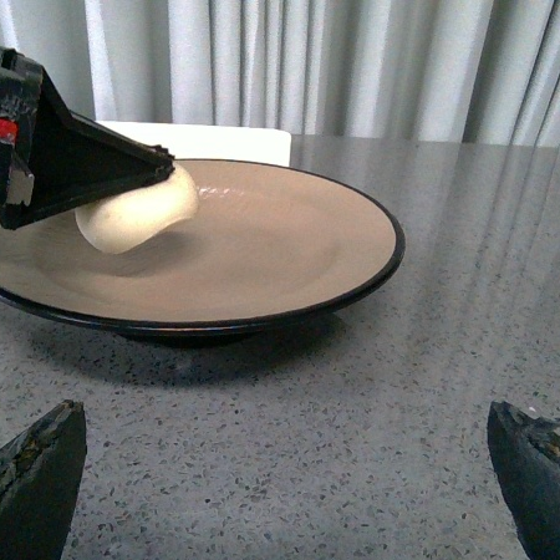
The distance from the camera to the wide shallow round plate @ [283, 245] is 296 mm.
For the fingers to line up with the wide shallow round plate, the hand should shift 19 mm right.
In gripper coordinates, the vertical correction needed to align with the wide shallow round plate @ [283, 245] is 48 mm down.
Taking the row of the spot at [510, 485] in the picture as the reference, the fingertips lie above it.
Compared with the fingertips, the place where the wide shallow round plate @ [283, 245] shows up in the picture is higher.
